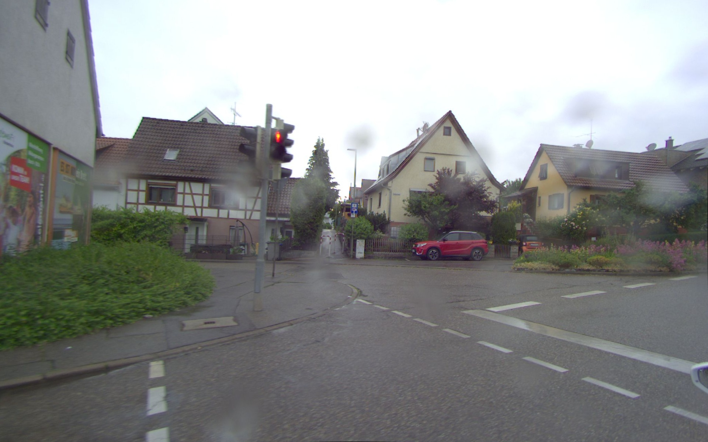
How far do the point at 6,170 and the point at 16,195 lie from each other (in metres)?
0.71

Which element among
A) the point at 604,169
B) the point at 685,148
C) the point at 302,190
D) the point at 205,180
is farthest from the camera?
the point at 685,148

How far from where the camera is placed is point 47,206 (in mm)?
9059

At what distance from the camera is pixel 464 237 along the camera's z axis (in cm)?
2008

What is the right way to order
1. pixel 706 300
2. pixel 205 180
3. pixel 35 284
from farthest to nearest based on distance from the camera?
pixel 205 180, pixel 706 300, pixel 35 284

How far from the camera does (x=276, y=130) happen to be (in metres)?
6.36

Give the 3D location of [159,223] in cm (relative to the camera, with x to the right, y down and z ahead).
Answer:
(-1112, -3, 2042)

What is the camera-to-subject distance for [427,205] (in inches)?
873

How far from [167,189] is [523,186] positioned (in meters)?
28.0

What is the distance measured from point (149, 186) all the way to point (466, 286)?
22.3 m

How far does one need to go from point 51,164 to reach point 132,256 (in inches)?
155

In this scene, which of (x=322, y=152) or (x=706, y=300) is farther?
(x=322, y=152)

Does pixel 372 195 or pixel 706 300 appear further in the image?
pixel 372 195

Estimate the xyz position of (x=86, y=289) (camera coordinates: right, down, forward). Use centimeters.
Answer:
(-419, 98, 563)

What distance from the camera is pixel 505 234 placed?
23.5 meters

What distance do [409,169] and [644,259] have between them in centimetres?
1515

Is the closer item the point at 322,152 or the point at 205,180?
the point at 205,180

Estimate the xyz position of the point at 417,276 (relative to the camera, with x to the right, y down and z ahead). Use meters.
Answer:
(2.00, 1.65, 11.93)

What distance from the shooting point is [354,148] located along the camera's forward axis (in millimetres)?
21151

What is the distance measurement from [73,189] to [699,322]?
15.2 metres

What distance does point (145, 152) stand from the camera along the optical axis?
79.7ft

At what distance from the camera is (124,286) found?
238 inches

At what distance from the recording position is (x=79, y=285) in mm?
5589
